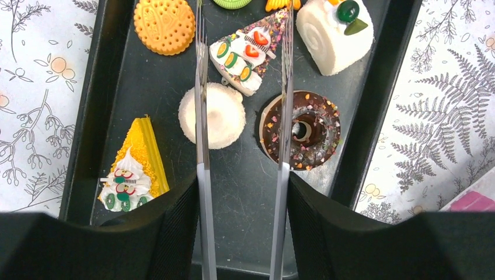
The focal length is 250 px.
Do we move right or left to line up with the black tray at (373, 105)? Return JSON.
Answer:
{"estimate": "right"}
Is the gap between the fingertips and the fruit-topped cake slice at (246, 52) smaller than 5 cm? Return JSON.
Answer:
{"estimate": false}
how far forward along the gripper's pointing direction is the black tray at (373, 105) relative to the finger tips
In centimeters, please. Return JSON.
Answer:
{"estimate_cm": 8.5}
